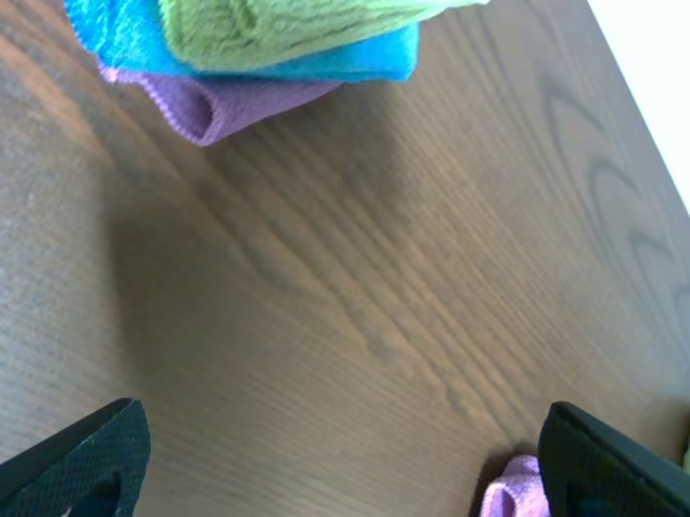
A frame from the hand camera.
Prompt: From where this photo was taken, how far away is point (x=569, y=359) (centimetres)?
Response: 40.6 centimetres

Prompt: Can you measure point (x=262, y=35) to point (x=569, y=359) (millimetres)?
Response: 383 millimetres

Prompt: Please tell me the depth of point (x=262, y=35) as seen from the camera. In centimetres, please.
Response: 13.0 centimetres

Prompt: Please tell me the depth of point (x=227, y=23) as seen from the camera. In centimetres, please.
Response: 13.2 centimetres

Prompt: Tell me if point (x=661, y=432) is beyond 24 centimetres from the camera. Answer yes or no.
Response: yes

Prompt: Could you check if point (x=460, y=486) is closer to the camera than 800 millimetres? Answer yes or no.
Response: yes

